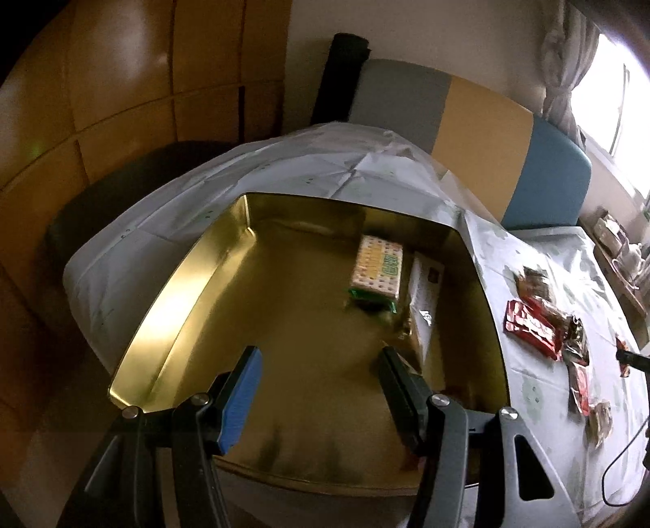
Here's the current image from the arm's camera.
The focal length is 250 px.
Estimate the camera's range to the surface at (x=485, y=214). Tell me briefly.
The surface at (x=485, y=214) sits about 775 mm away.

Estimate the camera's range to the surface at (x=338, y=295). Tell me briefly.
The surface at (x=338, y=295) sits about 251 mm away.

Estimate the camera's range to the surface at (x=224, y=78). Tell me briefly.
The surface at (x=224, y=78) sits about 736 mm away.

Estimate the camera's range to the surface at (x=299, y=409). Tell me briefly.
The surface at (x=299, y=409) sits about 173 mm away.

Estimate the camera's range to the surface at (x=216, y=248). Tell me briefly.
The surface at (x=216, y=248) sits about 255 mm away.

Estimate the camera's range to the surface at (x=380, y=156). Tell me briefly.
The surface at (x=380, y=156) sits about 538 mm away.

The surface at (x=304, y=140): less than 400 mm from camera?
No.

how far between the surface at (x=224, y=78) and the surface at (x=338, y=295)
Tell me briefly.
Roughly 1088 mm in a straight line.

